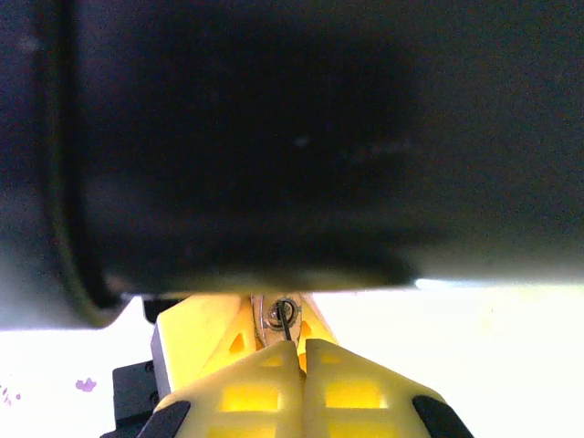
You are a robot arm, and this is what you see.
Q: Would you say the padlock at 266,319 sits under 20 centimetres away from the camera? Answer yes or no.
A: yes
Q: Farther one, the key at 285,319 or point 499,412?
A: Looks like point 499,412.
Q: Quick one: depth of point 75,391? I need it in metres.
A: It's 0.699 metres away.
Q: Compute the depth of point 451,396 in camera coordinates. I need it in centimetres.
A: I'd say 15.7 centimetres.
